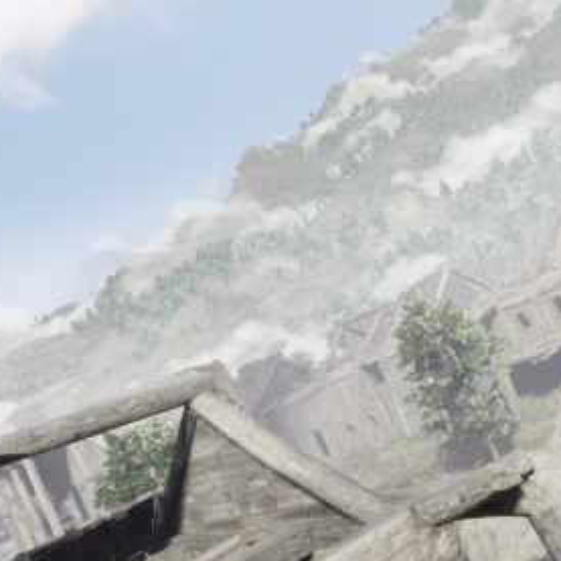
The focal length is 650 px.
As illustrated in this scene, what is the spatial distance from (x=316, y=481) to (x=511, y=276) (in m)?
35.9

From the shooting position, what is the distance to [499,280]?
41.5m

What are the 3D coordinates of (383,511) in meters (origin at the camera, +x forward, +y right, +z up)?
(8.08, 1.35, -2.99)

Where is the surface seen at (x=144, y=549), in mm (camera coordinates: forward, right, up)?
(15070, -2863, -6054)

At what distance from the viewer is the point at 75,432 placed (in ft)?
36.1

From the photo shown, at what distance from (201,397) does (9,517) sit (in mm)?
30990

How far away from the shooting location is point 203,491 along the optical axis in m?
12.6

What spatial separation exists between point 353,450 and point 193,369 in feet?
43.1

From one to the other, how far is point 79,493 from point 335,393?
56.6ft

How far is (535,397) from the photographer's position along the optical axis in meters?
32.2

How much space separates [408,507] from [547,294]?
2643cm

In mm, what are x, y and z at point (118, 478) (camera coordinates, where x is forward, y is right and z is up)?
(23407, -5232, -6855)

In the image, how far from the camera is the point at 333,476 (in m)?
9.00

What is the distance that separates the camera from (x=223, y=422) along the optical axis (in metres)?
11.1

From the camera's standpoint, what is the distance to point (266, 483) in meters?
10.6

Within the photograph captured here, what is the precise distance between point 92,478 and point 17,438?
80.7 ft

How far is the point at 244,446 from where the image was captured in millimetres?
10546

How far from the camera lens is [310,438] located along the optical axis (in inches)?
1900
